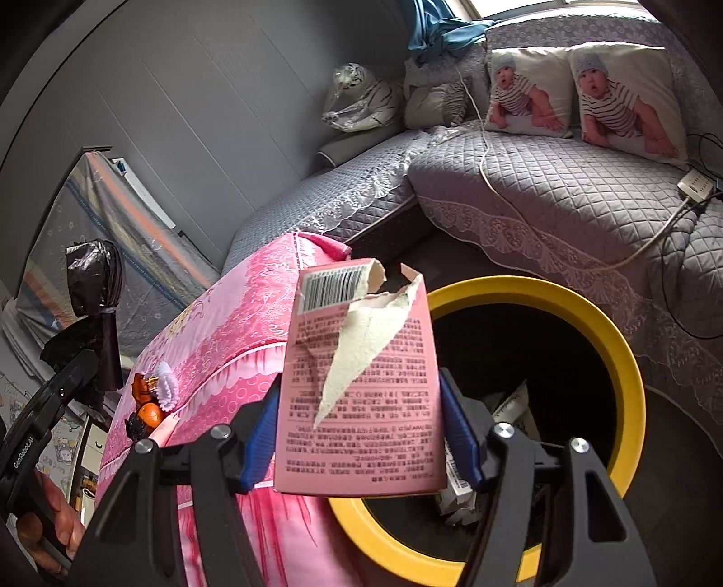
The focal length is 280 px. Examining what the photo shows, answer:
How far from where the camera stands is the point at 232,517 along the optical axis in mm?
43

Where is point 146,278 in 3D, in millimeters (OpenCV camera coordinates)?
(-1273, -173, 1277)

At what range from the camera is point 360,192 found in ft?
3.417

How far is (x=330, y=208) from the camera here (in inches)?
41.01

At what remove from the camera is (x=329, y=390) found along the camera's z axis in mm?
94

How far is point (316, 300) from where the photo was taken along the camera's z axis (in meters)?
0.112

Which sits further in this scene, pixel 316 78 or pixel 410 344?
pixel 316 78

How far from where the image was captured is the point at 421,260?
1216 millimetres

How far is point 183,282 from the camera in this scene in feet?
4.549

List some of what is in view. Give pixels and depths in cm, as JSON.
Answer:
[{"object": "grey quilted sofa", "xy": [542, 190], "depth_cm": 46.3}, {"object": "torn pink carton", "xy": [362, 393], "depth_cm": 9.4}]

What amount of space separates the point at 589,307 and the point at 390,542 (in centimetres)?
24.3

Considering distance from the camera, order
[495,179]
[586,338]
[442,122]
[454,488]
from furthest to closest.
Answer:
[442,122]
[495,179]
[454,488]
[586,338]

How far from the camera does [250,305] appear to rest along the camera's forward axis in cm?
43.2

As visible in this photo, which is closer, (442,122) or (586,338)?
(586,338)

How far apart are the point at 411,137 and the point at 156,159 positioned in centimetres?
172.0

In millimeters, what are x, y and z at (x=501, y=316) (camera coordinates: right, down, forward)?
(140, 9, 253)

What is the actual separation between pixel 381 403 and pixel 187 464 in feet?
0.223

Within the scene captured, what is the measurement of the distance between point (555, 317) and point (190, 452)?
0.886ft
